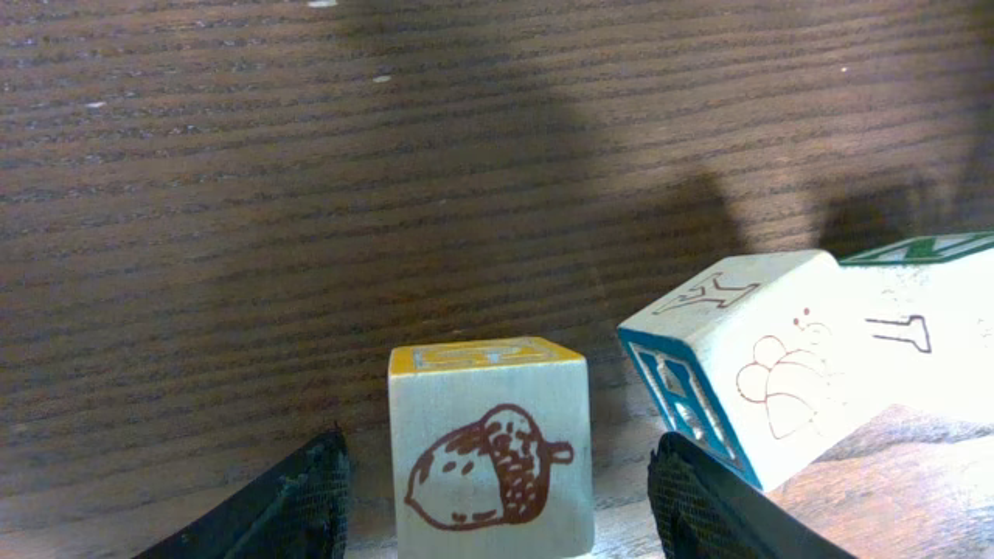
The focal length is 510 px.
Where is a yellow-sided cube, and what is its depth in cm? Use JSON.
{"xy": [488, 396], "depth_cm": 7.4}
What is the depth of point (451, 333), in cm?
10.3
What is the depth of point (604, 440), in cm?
10.9
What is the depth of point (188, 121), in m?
0.093
